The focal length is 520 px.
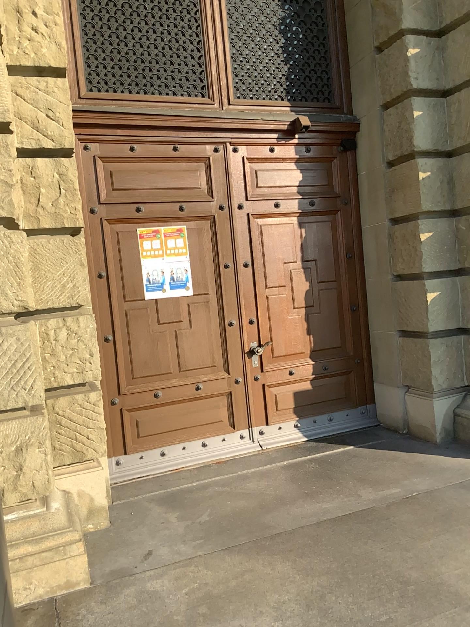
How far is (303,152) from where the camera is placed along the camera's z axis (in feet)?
15.9

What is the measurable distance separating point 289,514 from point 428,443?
1.77 m

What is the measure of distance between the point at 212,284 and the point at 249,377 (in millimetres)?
912

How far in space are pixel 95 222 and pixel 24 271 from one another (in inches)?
58.8

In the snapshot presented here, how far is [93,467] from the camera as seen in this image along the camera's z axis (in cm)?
343

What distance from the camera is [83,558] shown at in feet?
9.15

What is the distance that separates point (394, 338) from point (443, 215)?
46.1 inches

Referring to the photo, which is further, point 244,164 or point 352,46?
point 352,46

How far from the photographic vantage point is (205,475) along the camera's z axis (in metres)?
4.12

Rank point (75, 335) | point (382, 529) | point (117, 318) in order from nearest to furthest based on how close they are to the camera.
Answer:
point (382, 529) → point (75, 335) → point (117, 318)

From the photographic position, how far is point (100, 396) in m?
3.52

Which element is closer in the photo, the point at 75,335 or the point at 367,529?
the point at 367,529

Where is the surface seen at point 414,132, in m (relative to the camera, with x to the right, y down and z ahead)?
(1.54, -1.49, 4.46)

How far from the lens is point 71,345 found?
3377mm

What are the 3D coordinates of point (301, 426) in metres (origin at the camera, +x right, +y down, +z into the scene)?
(0.63, 1.13, 4.91)

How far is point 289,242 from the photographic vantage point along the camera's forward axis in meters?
4.78

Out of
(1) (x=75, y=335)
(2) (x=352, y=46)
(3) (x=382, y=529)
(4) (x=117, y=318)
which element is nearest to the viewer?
(3) (x=382, y=529)

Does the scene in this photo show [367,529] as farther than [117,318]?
No

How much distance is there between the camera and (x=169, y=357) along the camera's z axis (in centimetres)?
450

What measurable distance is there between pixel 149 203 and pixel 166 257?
471 mm

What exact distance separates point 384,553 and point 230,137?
11.3ft

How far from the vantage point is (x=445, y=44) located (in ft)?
14.3

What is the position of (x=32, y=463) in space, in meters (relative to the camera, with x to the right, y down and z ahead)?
(-1.10, 0.85, 2.83)
